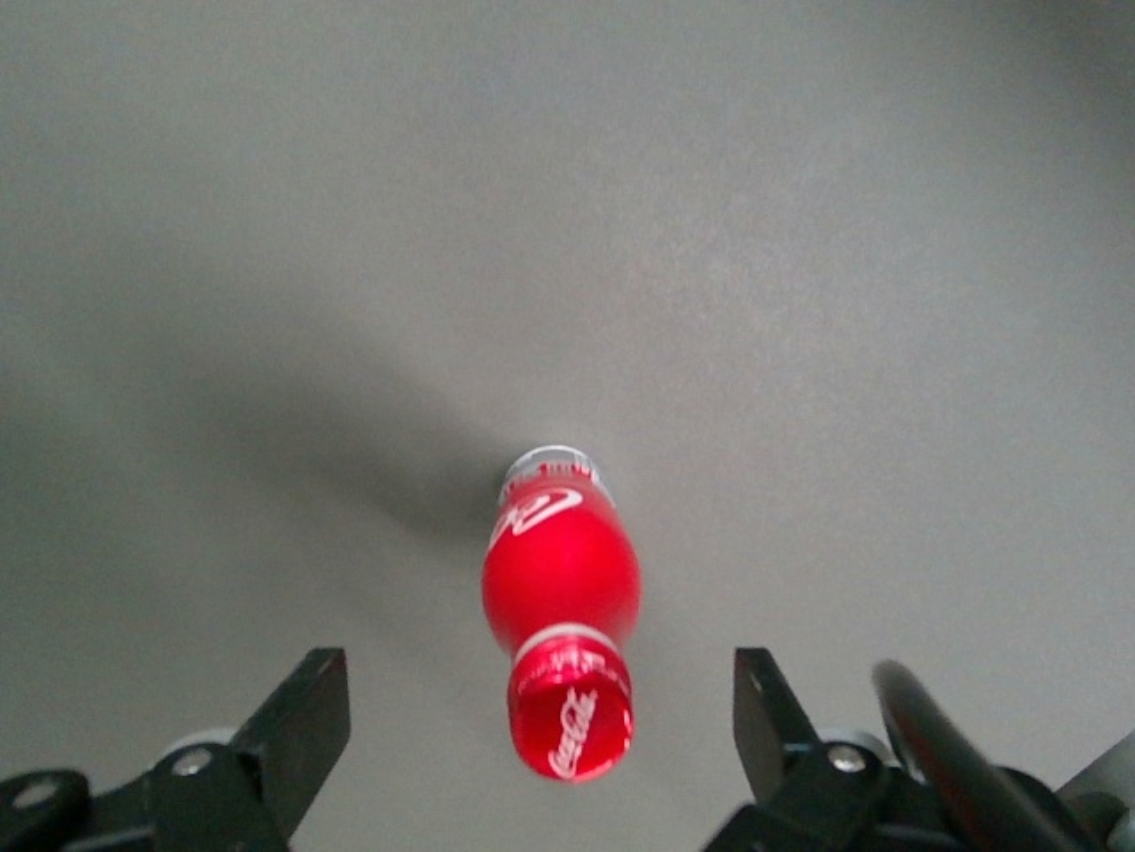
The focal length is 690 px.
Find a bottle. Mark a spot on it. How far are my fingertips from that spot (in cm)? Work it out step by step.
Where the fingertips would meet: pixel (532, 662), depth ~ 15.5 cm
Bottle: pixel (561, 586), depth ~ 15.7 cm
Ahead = object depth - fingertip depth = 15.7 - 15.5 = 0.2 cm
Right of the fingertips ~ 0.6 cm
Down from the fingertips ~ -1.7 cm
Distance = sqrt(ahead**2 + right**2 + down**2) = sqrt(0.2**2 + 0.6**2 + (-1.7)**2) = 1.8 cm
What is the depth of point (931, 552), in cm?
33.7
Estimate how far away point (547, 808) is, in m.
0.339
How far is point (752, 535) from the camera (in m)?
0.326
